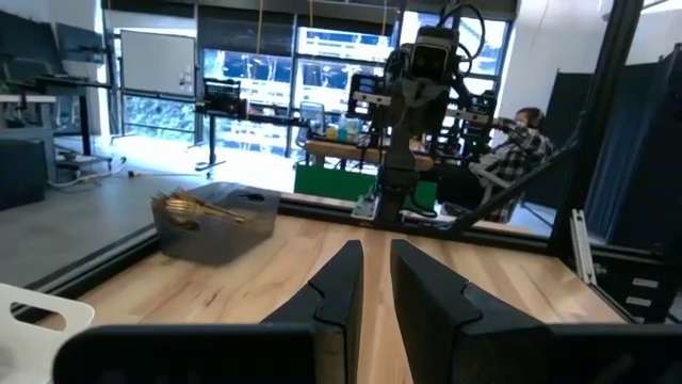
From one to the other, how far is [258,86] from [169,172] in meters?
1.452

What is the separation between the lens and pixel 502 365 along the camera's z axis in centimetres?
4.6

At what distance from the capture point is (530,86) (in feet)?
12.916

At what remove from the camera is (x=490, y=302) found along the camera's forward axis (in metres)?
0.066

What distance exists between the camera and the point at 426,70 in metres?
0.441

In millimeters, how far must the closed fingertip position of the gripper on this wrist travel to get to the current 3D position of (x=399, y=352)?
321

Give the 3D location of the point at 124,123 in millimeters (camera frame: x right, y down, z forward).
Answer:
(-2812, -918, 4366)

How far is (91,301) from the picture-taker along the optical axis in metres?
0.408

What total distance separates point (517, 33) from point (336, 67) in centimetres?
212.0

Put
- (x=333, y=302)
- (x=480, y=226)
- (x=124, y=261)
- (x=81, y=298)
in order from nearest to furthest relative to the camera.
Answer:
(x=333, y=302) < (x=81, y=298) < (x=124, y=261) < (x=480, y=226)

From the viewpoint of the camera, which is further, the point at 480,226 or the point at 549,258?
the point at 480,226

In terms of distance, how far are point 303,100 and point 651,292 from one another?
3882 millimetres

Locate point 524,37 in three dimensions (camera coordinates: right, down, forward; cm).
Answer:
(206.2, -179.9, 391.4)

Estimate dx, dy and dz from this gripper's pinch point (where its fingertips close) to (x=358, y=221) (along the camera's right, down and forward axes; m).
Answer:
(0.021, 0.038, 0.655)

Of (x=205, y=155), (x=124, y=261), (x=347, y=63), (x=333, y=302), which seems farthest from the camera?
(x=205, y=155)

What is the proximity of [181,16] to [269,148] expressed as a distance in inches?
76.31

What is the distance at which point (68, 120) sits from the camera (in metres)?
3.579

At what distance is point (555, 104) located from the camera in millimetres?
3645

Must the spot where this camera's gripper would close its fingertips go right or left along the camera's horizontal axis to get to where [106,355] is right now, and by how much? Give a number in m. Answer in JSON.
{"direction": "left", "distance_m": 0.035}

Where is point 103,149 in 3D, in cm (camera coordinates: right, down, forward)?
(-287.8, -54.2, 408.9)

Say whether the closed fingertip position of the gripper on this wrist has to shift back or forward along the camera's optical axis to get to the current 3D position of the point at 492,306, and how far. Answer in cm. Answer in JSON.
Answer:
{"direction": "back", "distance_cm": 4.5}

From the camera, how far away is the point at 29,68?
3124 mm

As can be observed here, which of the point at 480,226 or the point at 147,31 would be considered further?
the point at 147,31

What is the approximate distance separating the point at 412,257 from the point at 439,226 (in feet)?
2.268

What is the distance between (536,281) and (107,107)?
5.012 m

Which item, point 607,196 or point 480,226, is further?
point 607,196

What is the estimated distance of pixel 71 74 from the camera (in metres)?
3.565
